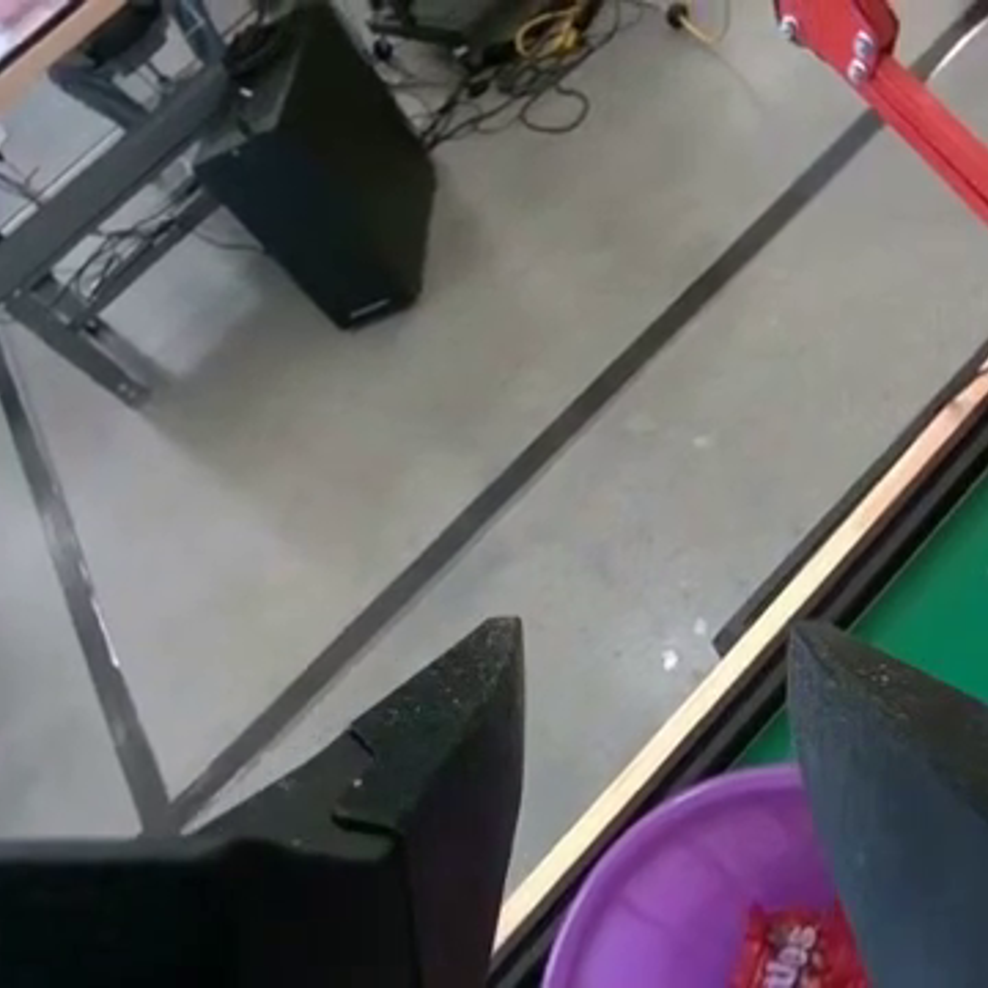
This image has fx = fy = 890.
Which of these is nearer to the robot's fingertips: the purple bucket @ (714, 860) or the red candy @ (800, 948)?
[1] the red candy [2] the purple bucket
[2]

